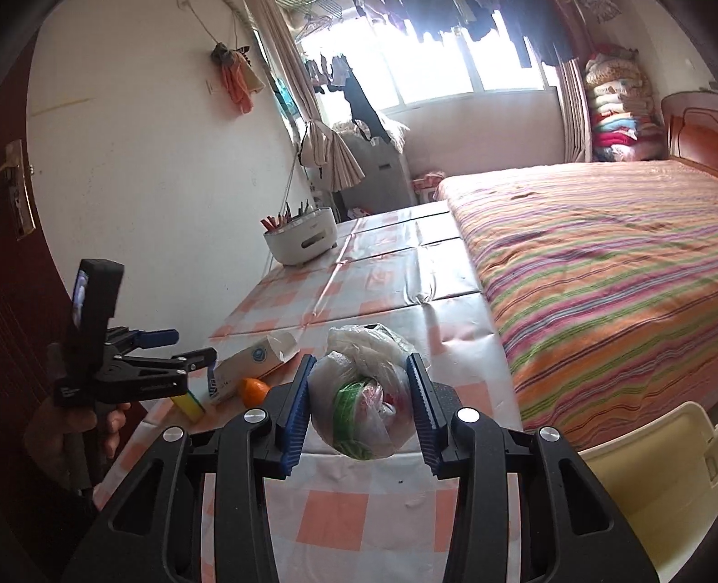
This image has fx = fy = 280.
**Question:** Find the depth of the surface at (583, 188). Answer in meters. Digits only.
**Answer:** 0.697

**Question:** Depth reading at the peel at (254, 391) in meters? Digits only.
**Answer:** 0.318

**Question:** How far back from the lens is the carton at (254, 366) in meters? Digits only.
**Answer:** 0.357

**Question:** Depth reading at the sponge at (190, 404) in meters? Digits only.
**Answer:** 0.325

**Question:** Need depth of the surface at (407, 329) from the camera. Answer in meters. Digits only.
**Answer:** 0.390

**Question:** the depth at the surface at (566, 225) in meters? Digits only.
**Answer:** 0.491

**Question:** Distance of the surface at (583, 291) from camera < 0.7 metres? Yes or no?
**Answer:** yes

